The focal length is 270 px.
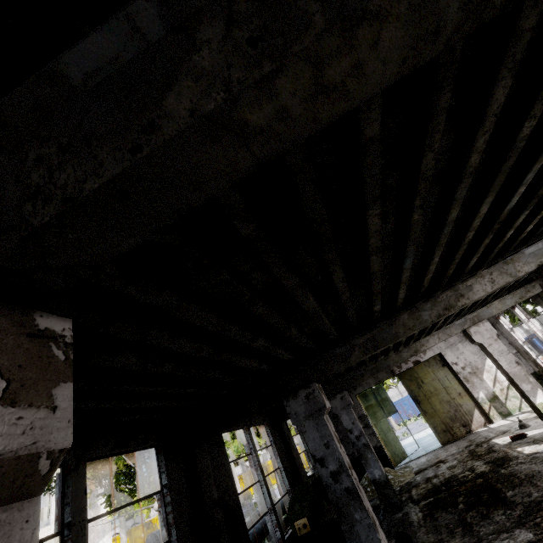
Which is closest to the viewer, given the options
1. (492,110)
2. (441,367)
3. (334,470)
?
(492,110)

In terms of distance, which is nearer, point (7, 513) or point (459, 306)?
point (7, 513)

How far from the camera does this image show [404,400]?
32.0 m

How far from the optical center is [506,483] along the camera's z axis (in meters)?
7.54

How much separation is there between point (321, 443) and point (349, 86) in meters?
6.07

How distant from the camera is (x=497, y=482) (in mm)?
7812

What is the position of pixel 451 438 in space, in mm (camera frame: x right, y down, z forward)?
(9447, 8736, 14227)

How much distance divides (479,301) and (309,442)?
28.6 feet

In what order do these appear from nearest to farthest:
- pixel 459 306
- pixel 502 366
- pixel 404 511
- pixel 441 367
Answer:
pixel 459 306 < pixel 404 511 < pixel 502 366 < pixel 441 367

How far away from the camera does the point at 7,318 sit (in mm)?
996

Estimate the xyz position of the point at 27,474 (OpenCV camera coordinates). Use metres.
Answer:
(-0.78, 0.65, 0.87)

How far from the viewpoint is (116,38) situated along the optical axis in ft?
2.76

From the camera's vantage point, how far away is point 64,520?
147 inches

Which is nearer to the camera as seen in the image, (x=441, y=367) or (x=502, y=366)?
(x=502, y=366)

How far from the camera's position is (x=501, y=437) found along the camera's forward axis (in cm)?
1123

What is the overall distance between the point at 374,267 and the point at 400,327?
9.23 ft

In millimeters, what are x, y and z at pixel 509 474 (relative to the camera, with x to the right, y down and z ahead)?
(6934, 5920, 7910)

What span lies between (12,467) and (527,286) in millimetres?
14090

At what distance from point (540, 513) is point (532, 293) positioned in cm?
754

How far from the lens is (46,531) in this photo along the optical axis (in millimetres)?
19969

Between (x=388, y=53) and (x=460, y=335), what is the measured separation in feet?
61.4

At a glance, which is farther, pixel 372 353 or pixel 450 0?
pixel 372 353

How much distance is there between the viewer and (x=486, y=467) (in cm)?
910
